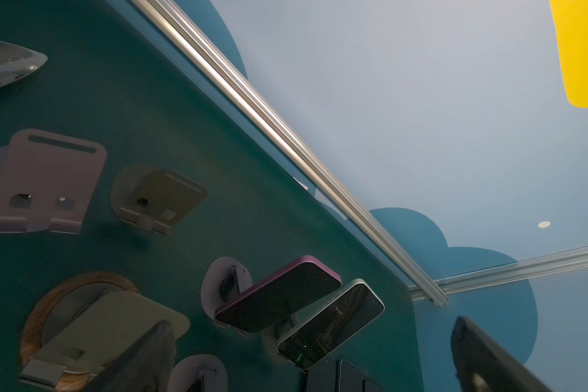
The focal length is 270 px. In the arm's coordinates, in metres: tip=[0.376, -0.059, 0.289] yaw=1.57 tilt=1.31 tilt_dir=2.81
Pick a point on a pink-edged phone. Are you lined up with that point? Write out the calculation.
Pink-edged phone: pixel (306, 280)
Going straight down, the gripper lands at: (51, 386)
Error right in the picture ≈ 0.144 m
Error up in the picture ≈ 0.085 m
Picture right, in the arm's axes = (cos(yaw), sin(yaw)) = (cos(1.57), sin(1.57)) = (0.001, 1.000)
Picture up, in the arm's axes = (-sin(yaw), cos(yaw)) = (-1.000, 0.001)
Move = error right · picture right + error up · picture up = 0.144 · (0.001, 1.000) + 0.085 · (-1.000, 0.001) = (-0.085, 0.144) m
New position = tip + move = (0.376, -0.059) + (-0.085, 0.144) = (0.291, 0.085) m
Distance to move = √((-0.085)² + 0.144²) = 0.167 m
Lined up (within 0.02 m)? 0.167 ≥ 0.02, so no
